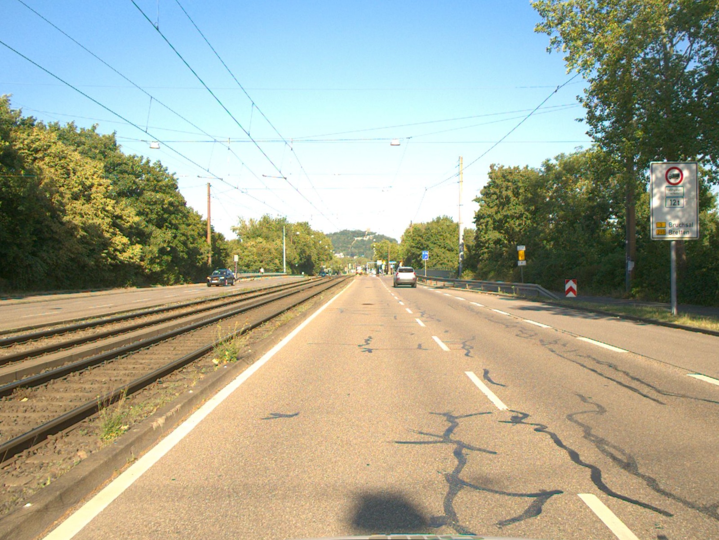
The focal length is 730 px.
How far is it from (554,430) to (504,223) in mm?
61261

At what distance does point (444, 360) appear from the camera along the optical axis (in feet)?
40.6

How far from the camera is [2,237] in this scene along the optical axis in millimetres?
43867

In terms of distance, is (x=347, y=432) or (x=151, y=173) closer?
(x=347, y=432)

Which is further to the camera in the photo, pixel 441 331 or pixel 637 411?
pixel 441 331

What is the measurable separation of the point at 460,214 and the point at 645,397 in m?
69.1

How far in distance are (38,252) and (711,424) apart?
5143cm

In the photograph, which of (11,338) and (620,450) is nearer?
(620,450)

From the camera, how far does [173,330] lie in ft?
61.9

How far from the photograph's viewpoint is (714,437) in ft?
22.1

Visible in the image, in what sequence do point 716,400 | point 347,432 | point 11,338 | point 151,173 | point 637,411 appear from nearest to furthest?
point 347,432 → point 637,411 → point 716,400 → point 11,338 → point 151,173

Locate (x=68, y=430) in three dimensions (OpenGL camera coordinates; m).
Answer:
(-2.79, -1.47, -7.10)

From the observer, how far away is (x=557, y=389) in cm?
951

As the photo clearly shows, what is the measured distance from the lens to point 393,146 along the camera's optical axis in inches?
1657

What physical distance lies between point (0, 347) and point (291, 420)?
32.4 feet

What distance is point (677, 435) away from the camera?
6.78 m

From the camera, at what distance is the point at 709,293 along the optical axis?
28755 mm

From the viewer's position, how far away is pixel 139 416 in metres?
7.44

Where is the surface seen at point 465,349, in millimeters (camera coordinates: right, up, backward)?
(2043, -1466, -13946)

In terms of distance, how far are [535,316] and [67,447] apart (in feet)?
64.1

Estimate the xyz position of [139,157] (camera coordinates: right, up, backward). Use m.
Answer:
(-22.75, 11.09, -76.14)

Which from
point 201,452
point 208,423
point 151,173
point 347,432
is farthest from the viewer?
point 151,173

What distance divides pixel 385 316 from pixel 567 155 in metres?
35.9
